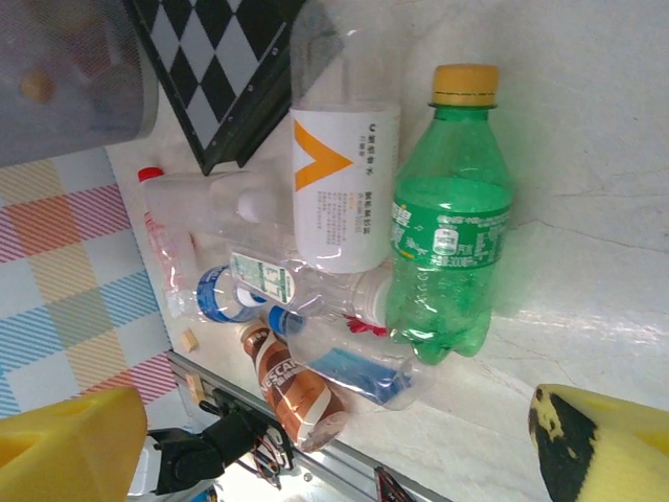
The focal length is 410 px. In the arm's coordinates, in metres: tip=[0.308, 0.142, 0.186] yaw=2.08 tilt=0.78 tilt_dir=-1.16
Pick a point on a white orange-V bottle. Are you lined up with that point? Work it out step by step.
White orange-V bottle: pixel (344, 183)
Spot straight below the gripper: (576, 223)
Error right in the picture ≈ -0.107 m
Error up in the picture ≈ 0.015 m
Picture right, in the arm's axes = (cos(yaw), sin(yaw)) = (cos(2.08), sin(2.08)) = (-0.487, 0.873)
Picture up, in the arm's axes = (-sin(yaw), cos(yaw)) = (-0.873, -0.487)
Move = error right × picture right + error up × picture up = -0.107 × (-0.487, 0.873) + 0.015 × (-0.873, -0.487) = (0.039, -0.101) m
New position = tip + move = (0.308, 0.142) + (0.039, -0.101) = (0.347, 0.041) m
Distance to move = √(0.039² + (-0.101)²) = 0.108 m
Lined up (within 0.02 m)? 0.108 ≥ 0.02, so no
